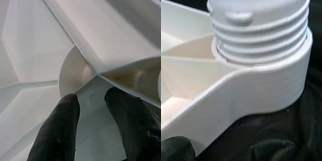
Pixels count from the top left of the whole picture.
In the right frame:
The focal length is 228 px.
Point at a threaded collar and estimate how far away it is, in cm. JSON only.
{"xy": [260, 29], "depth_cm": 9.3}
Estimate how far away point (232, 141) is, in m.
0.125
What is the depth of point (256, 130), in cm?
12.9
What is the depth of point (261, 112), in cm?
13.6
